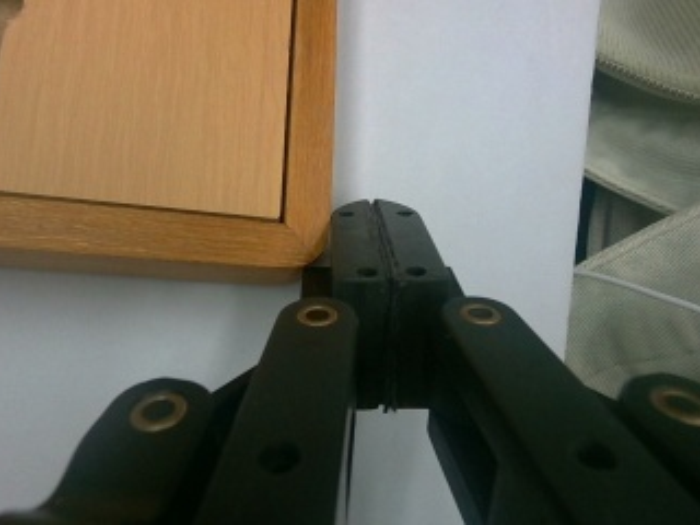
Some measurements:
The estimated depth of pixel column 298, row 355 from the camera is 66 millimetres.
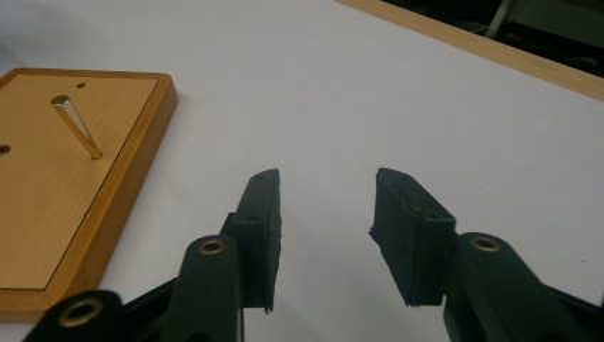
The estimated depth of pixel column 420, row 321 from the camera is 151 millimetres.
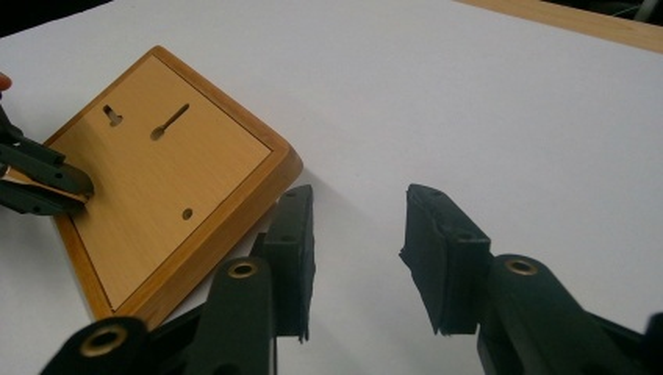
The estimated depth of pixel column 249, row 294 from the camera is 61 millimetres.
